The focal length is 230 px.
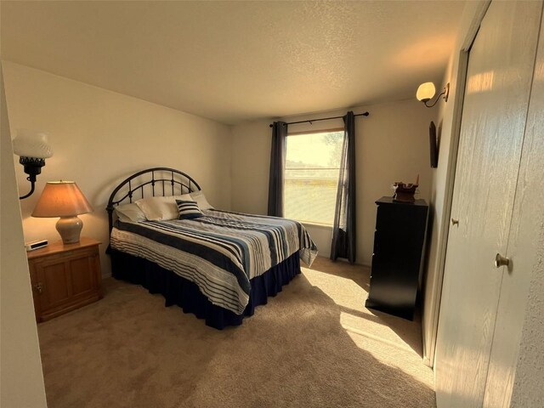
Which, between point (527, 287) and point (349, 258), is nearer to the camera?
point (527, 287)

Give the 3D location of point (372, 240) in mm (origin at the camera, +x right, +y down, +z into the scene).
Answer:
(1481, 531, 3371)

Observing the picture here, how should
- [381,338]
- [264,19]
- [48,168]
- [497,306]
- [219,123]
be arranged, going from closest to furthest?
1. [497,306]
2. [264,19]
3. [381,338]
4. [48,168]
5. [219,123]

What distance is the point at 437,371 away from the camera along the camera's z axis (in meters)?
1.40

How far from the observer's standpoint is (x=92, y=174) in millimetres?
2770

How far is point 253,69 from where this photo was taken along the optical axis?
2.24 metres

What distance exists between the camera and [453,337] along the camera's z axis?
1.05 m

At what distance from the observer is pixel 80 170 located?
8.75ft

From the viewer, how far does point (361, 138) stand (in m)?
3.36

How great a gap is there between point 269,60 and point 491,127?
1.84 meters

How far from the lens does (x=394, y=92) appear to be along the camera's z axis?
2.79 meters

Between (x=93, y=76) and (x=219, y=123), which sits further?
(x=219, y=123)

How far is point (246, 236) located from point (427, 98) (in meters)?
2.07

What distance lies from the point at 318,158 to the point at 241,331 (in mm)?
2776

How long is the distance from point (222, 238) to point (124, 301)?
126cm

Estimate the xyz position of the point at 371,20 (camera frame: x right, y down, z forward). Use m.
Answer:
(0.68, -1.25, 1.56)

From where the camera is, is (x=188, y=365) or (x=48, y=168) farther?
(x=48, y=168)

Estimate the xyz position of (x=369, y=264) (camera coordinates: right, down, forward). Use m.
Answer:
(1.45, 0.91, 3.42)

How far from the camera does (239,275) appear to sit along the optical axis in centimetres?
188

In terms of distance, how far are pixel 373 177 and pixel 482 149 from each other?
8.38ft

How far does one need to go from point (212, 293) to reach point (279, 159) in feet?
8.59

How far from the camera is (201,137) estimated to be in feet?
13.3

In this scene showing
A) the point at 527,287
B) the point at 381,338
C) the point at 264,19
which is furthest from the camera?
the point at 381,338
